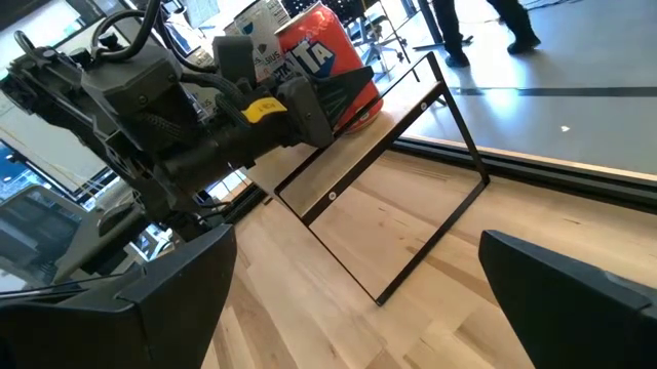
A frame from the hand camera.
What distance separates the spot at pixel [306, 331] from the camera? ~0.391 m.
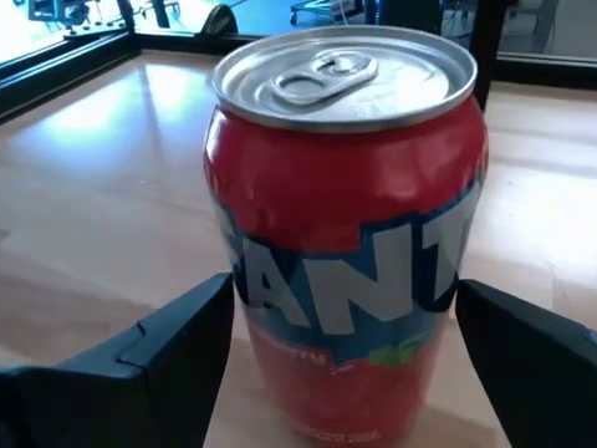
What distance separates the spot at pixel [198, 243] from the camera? ~0.233 m.
